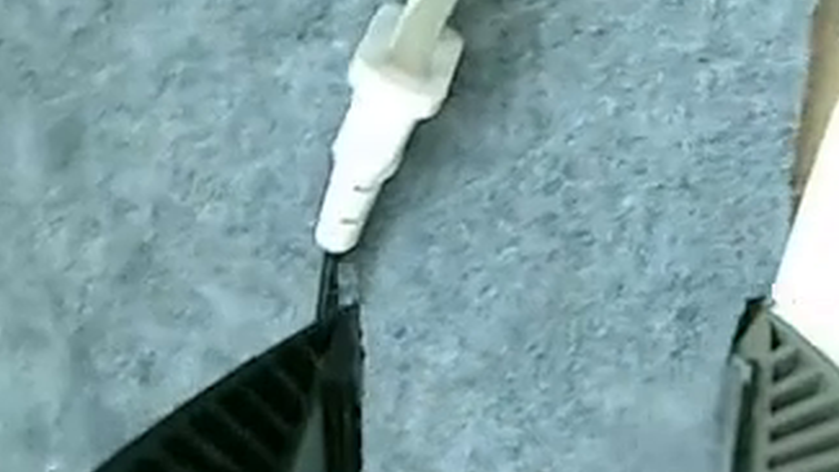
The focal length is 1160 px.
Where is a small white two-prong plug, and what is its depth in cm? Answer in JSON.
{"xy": [393, 91], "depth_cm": 16.8}
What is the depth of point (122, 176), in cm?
19.4
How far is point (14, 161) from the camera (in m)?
0.193
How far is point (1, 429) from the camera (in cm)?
21.5
